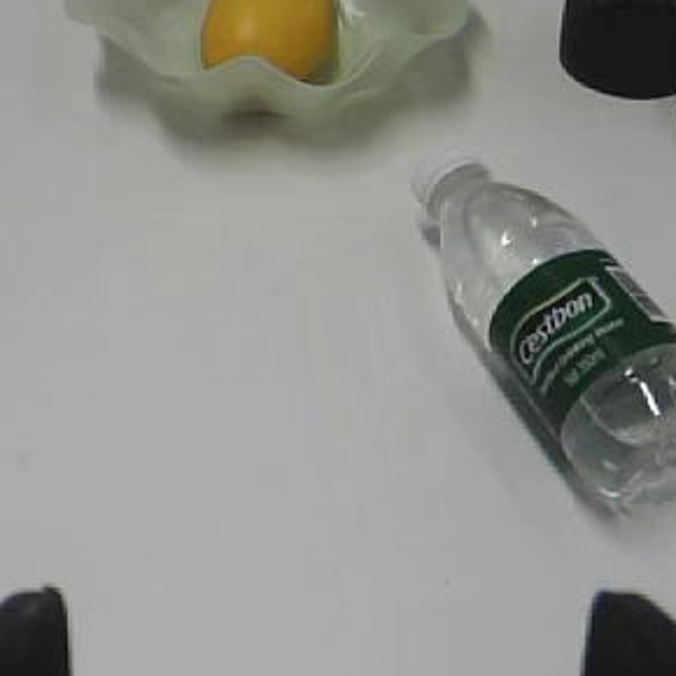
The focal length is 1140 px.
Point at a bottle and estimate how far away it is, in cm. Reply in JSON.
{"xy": [635, 406], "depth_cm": 39.4}
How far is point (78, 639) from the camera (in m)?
0.395
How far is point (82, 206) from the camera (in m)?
0.547
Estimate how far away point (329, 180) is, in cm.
55.1
